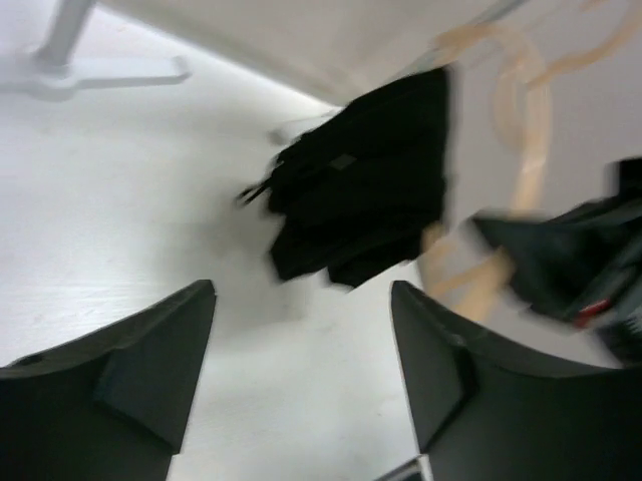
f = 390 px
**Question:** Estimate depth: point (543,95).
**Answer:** Maybe 731 mm.

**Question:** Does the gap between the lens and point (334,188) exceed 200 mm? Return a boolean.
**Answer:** true

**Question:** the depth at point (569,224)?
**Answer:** Depth: 237 mm.

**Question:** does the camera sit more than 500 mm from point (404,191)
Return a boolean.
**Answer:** false

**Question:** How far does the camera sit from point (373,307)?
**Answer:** Somewhere near 675 mm.

